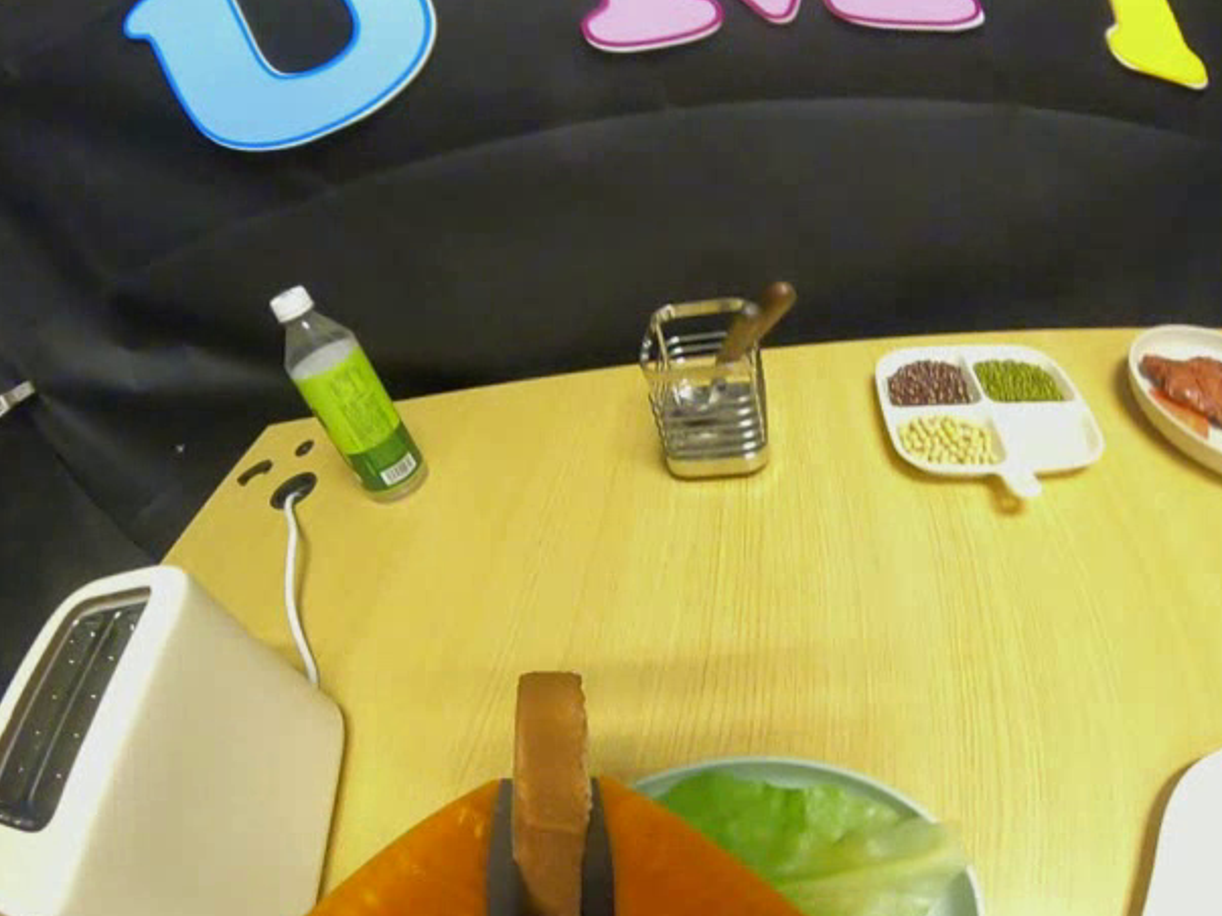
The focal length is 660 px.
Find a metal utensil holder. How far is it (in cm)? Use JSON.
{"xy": [706, 392], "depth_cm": 42.1}
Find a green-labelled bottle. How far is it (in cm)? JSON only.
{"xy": [349, 396], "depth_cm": 50.7}
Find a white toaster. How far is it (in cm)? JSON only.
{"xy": [144, 767], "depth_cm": 20.0}
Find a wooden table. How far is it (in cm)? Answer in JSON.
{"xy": [864, 615], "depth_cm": 33.4}
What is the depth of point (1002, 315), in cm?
52.7
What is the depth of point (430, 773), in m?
0.336
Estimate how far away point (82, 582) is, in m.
0.752
